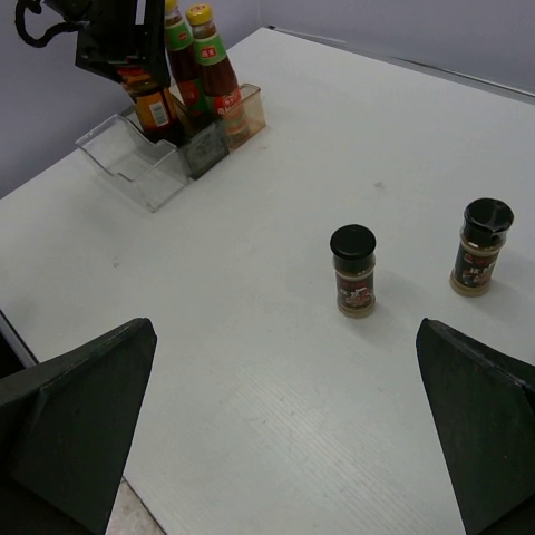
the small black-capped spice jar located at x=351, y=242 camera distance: 38.8 centimetres.
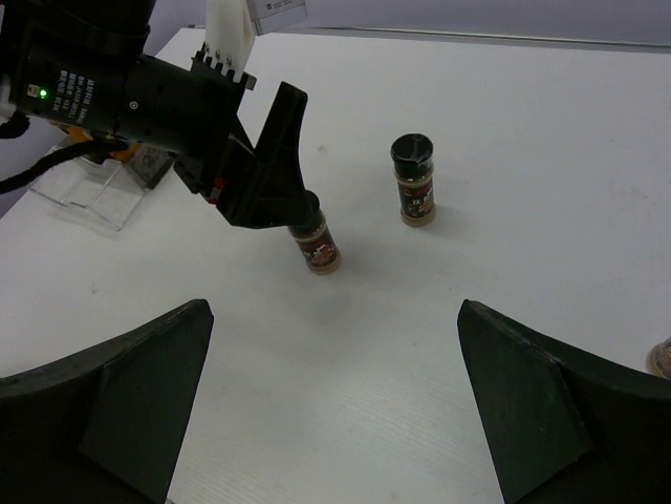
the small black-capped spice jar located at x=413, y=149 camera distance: 39.0 centimetres.
